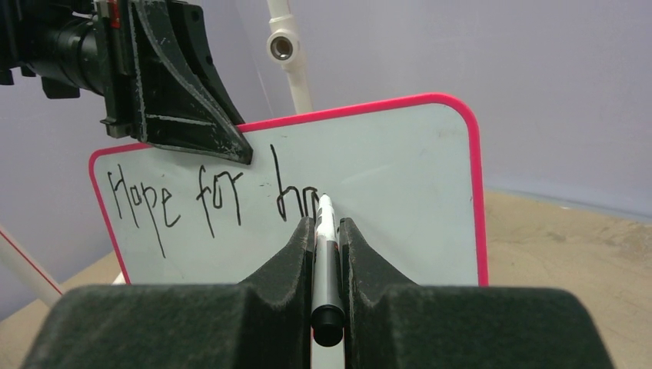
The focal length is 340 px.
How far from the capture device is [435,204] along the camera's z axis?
0.691 feet

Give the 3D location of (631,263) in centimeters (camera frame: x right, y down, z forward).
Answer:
(35.2, 8.7, 38.8)

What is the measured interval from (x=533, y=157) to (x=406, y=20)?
1.000ft

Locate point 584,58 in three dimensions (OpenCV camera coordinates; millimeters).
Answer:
(322, -167, 421)

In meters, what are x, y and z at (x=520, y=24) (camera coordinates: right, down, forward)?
(0.256, -0.224, 0.447)

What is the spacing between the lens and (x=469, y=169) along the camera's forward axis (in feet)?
0.65

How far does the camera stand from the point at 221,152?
0.25 meters

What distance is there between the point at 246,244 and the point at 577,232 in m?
0.43

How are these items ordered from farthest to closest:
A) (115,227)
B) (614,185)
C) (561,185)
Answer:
1. (561,185)
2. (614,185)
3. (115,227)

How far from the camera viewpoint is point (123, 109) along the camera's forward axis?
239 mm

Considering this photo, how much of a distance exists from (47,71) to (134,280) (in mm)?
206

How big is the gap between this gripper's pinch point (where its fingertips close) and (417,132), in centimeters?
9.8

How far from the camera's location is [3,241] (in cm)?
39.1

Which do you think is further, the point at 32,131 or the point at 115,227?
the point at 32,131

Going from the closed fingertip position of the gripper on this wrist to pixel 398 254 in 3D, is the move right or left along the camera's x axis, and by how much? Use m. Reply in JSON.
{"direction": "right", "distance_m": 0.047}

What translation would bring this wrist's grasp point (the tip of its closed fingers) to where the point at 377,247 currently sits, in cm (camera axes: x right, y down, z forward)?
(3.3, 1.5, 8.5)

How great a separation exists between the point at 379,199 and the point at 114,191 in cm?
25.9

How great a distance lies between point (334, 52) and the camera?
68.5 cm

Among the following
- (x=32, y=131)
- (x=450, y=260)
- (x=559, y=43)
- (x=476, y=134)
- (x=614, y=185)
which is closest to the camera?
(x=476, y=134)

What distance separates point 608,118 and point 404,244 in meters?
0.40

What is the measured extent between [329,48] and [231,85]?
29.5 cm

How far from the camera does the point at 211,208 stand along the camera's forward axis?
279 mm

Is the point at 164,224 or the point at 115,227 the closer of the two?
the point at 164,224

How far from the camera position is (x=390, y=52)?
59.9 cm

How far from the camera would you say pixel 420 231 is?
0.719 feet

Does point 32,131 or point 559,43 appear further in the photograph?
point 32,131

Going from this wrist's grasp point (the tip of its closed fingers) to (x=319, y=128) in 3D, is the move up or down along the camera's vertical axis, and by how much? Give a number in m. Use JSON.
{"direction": "up", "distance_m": 0.067}
